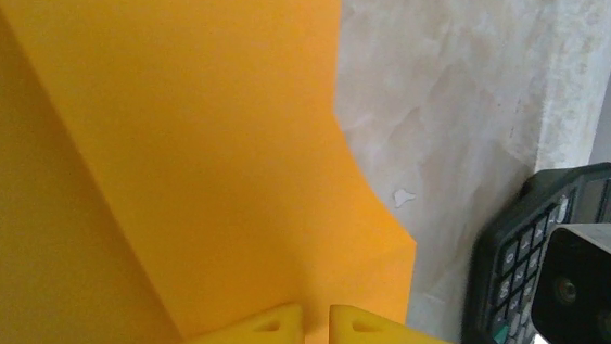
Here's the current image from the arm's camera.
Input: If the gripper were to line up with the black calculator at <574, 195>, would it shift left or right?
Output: My answer: right.
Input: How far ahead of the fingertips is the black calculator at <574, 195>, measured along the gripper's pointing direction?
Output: 6.6 in or so.
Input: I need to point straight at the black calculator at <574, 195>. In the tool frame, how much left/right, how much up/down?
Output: You'd move 6.5 in to the right and 2.4 in down.
